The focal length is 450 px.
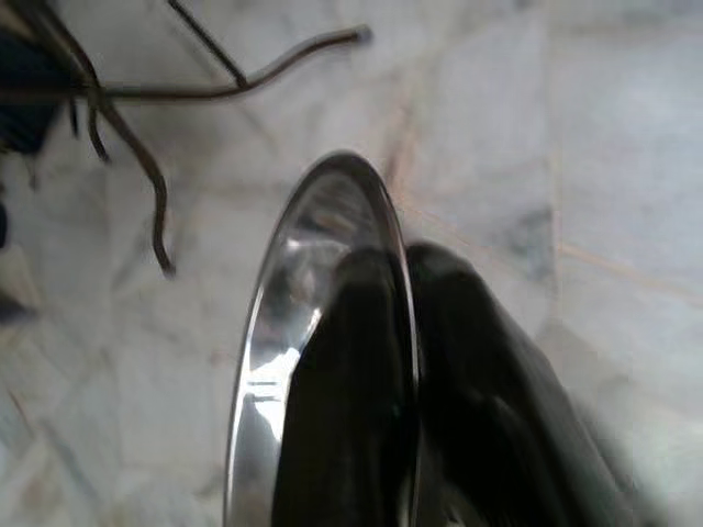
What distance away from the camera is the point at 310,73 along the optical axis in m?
0.911

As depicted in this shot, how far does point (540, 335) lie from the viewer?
0.626 metres

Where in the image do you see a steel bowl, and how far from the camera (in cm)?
(276,363), 21.3 cm

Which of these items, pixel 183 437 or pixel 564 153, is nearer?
pixel 564 153

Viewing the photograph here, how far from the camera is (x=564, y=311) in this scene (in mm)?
616

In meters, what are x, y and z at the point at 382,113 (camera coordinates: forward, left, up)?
(0.822, -0.061, 0.269)

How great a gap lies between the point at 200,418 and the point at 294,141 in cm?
60.9

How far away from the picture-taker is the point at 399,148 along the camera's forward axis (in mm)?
796

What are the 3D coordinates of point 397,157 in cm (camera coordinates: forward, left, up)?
(79.5, -8.5, 18.0)

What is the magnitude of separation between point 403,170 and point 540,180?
232 millimetres

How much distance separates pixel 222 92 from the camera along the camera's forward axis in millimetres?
760

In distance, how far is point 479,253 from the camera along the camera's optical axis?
687mm

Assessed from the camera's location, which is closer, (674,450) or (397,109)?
(674,450)

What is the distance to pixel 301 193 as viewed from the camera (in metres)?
0.182

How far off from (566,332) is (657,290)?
0.124 m

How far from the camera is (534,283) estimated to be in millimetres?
641

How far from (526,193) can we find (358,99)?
0.376m

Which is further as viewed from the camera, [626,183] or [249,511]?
[626,183]
